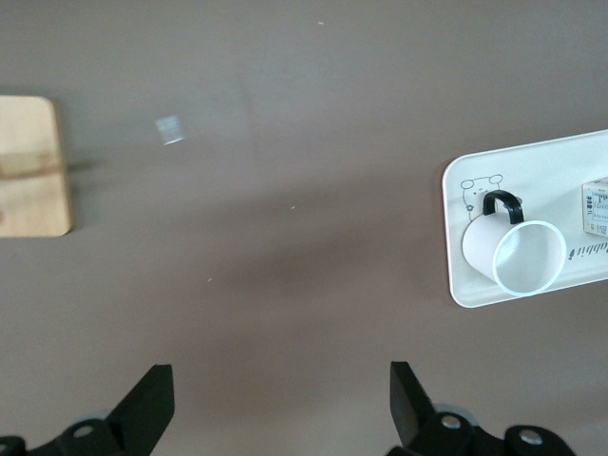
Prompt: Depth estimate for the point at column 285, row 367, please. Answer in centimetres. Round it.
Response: Approximately 53 centimetres.

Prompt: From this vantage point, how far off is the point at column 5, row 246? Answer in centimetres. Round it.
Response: Approximately 45 centimetres.

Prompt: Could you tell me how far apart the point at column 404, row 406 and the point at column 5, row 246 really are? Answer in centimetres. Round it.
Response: Approximately 52 centimetres.

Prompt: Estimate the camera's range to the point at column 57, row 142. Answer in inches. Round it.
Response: Approximately 16 inches.

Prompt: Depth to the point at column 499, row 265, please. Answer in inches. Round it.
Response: Approximately 21 inches.

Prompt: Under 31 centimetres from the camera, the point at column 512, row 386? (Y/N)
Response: N.

